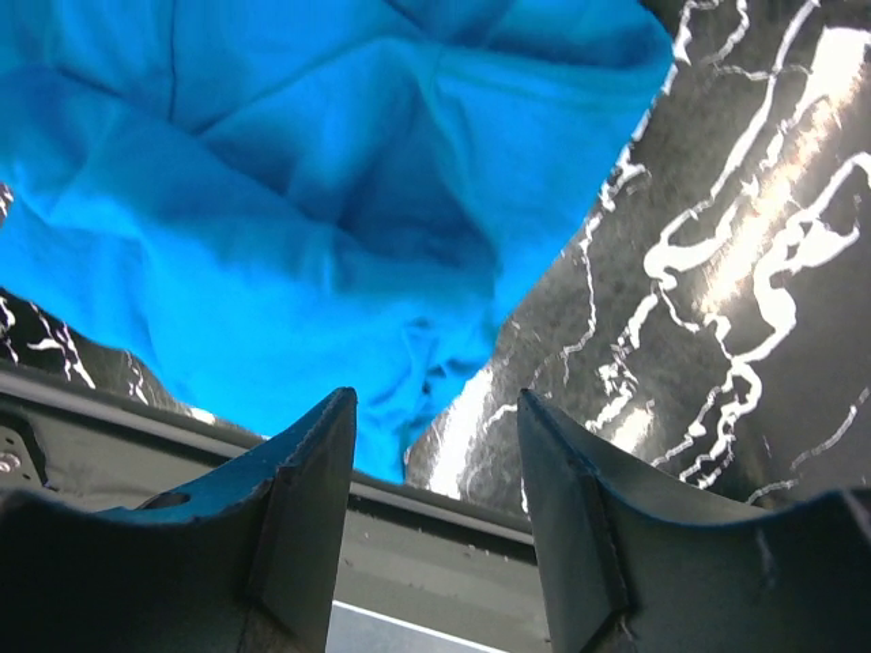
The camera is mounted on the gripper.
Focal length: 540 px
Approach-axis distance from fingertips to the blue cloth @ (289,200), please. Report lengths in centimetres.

7.7

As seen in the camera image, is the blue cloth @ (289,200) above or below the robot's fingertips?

above

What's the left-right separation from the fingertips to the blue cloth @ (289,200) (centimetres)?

left by 5.2

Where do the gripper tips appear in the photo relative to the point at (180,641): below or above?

above

